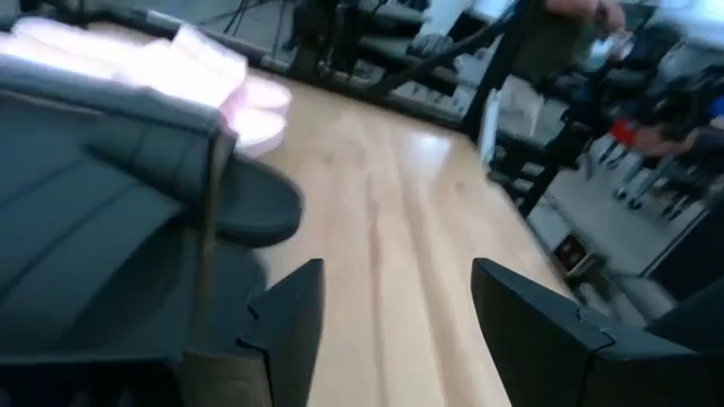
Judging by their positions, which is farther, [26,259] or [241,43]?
[241,43]

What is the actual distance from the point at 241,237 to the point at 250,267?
0.96 inches

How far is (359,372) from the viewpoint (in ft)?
0.790

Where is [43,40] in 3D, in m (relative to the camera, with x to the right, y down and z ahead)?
(-0.274, -0.142, 0.309)

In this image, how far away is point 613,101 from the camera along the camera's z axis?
29.33 inches

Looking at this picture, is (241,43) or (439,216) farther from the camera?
(241,43)

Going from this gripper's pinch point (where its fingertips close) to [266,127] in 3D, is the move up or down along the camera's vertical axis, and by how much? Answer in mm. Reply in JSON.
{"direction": "up", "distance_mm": 92}

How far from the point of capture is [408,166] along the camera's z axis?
0.541 metres

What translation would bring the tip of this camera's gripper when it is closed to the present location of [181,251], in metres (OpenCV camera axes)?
(-0.098, 0.002, 0.065)

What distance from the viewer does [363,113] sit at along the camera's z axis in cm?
68.0

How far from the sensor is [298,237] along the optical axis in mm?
333

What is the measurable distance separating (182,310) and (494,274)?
0.134 metres

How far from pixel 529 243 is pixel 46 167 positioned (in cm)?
46.6

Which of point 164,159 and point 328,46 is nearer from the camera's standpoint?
point 164,159

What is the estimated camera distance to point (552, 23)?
0.708 metres

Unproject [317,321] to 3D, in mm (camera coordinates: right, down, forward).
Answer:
(-12, 28, 91)

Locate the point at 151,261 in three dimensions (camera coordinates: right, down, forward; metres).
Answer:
(-0.093, 0.024, 0.158)

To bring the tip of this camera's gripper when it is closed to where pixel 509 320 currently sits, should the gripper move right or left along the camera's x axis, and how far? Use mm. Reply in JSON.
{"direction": "right", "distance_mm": 23}

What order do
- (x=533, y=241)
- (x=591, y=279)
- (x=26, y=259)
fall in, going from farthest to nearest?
(x=533, y=241) → (x=591, y=279) → (x=26, y=259)

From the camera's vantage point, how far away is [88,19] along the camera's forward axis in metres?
0.613

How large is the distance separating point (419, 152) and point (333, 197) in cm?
24.6

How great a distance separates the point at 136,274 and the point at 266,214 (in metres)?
0.090

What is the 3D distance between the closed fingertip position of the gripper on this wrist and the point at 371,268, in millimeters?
223

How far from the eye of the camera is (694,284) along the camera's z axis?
6.918ft

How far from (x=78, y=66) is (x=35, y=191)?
0.210 m

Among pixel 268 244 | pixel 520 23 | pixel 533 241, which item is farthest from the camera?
pixel 520 23

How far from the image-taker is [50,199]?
14.1 cm
